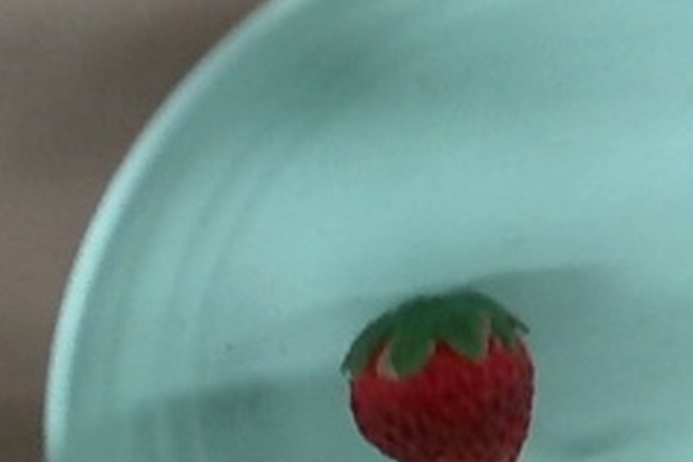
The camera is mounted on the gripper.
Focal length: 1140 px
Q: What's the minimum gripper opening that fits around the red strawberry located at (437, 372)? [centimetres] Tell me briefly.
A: Around 3.2 centimeters, I'd say.
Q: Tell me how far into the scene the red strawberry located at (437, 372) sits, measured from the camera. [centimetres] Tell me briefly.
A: The depth is 18.4 centimeters.
